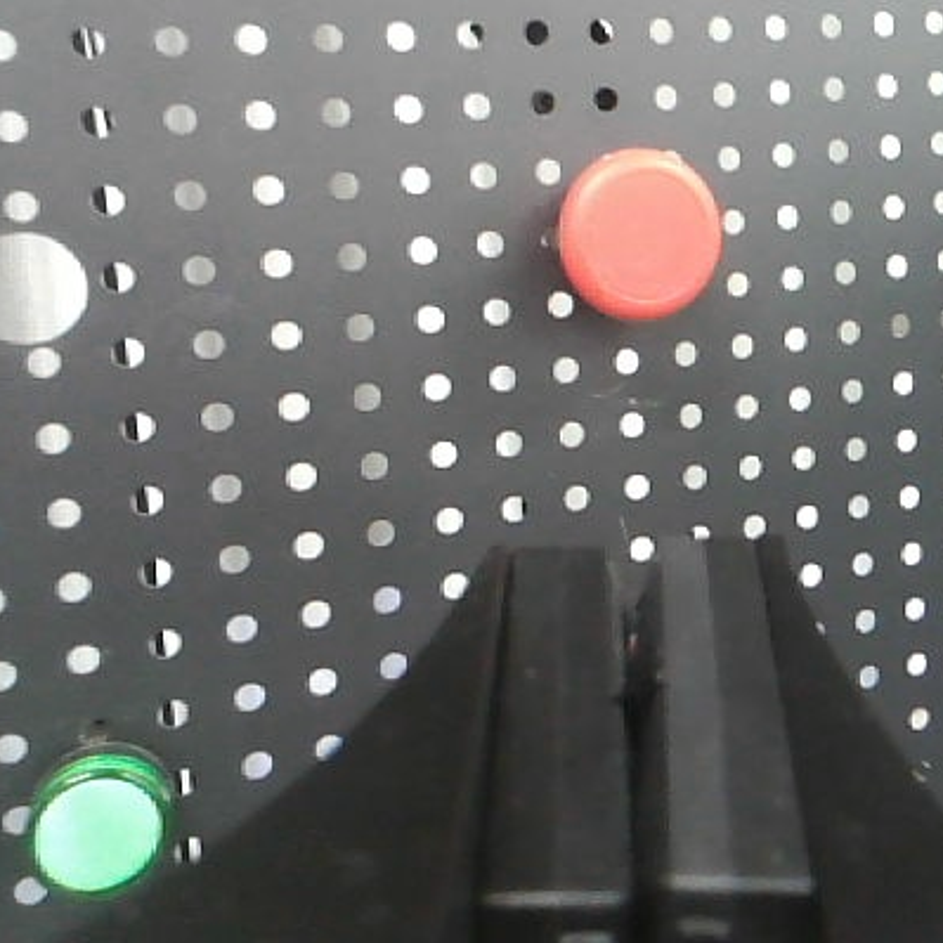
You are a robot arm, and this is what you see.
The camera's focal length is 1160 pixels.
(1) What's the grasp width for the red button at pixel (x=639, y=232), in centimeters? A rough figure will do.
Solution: Roughly 4 centimeters.
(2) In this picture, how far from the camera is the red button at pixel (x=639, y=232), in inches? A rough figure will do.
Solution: Roughly 10 inches.
